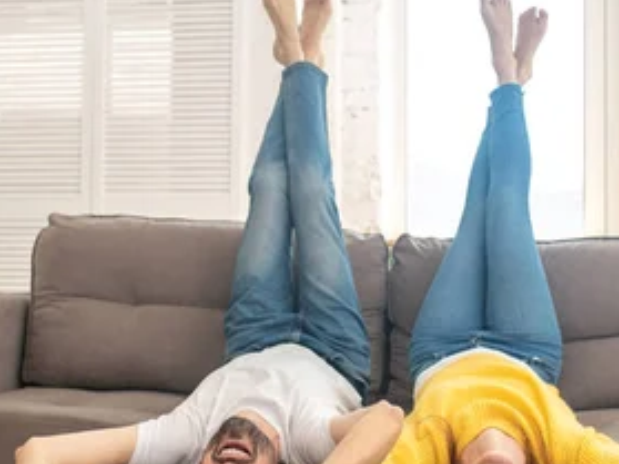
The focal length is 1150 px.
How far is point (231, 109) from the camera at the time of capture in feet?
14.3

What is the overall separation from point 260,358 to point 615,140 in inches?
111

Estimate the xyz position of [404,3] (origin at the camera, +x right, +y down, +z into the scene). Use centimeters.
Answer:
(42, -100, 510)

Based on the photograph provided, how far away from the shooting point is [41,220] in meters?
4.44

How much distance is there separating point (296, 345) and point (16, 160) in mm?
2175

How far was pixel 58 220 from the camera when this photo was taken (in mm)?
3104

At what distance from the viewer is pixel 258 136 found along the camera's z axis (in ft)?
14.3

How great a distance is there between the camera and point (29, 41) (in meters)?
4.48

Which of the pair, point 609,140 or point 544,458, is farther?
point 609,140

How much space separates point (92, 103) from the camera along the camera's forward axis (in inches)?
174

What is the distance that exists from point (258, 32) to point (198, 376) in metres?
1.88

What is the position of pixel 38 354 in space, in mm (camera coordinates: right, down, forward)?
(-696, 313, 2915)

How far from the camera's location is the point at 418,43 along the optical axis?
511 cm

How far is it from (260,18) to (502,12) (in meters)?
1.58

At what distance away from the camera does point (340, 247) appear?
2.84 meters

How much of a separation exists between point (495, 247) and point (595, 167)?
229 centimetres

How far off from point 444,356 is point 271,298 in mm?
437

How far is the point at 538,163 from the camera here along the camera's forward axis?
498 centimetres

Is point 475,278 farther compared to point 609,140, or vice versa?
point 609,140

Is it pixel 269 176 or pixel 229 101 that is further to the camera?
pixel 229 101

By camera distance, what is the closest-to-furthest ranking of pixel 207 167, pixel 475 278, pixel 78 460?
pixel 78 460 < pixel 475 278 < pixel 207 167

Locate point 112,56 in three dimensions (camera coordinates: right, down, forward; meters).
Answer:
(-0.76, -0.67, 4.44)

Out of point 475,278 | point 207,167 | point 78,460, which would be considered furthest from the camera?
point 207,167
